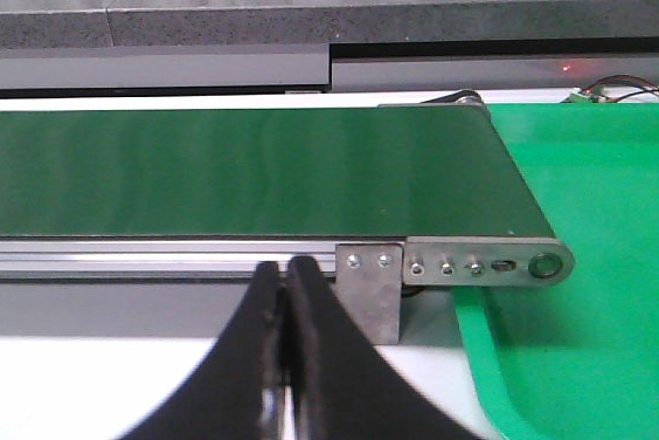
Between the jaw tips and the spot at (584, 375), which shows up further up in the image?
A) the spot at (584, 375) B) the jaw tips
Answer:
B)
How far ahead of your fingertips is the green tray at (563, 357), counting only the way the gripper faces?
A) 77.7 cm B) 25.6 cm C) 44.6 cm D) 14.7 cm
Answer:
D)
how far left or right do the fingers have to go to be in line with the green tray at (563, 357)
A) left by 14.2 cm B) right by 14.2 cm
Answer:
B)
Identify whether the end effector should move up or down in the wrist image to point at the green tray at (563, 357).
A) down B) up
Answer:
A)
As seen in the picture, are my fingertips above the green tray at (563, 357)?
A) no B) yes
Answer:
B)
